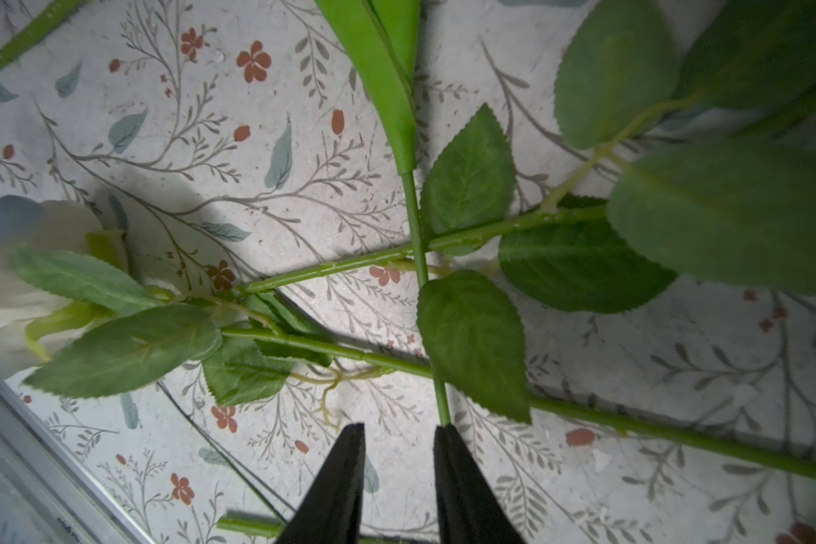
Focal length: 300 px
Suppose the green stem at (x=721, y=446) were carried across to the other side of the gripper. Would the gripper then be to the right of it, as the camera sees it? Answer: yes
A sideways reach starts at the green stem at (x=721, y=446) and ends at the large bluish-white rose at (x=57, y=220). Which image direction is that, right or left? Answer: left
